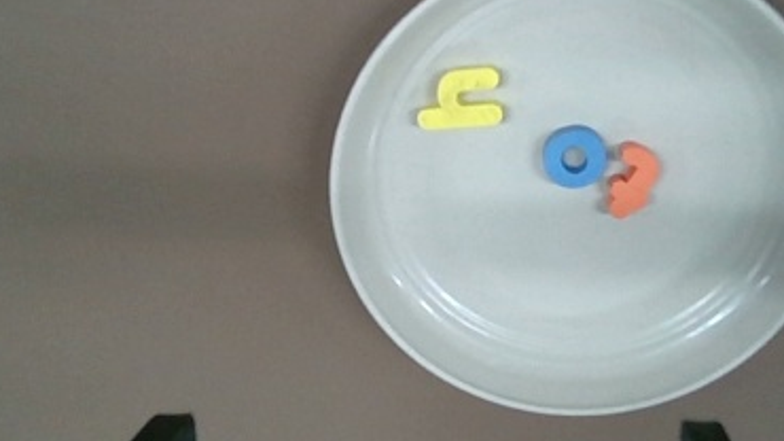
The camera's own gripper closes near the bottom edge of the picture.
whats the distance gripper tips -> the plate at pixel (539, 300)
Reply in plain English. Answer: Distance from the fingertips to the plate at pixel (539, 300): 19.3 cm.
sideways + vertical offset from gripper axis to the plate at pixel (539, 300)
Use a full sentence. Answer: Move the gripper 3.0 cm to the right and 3.2 cm down.
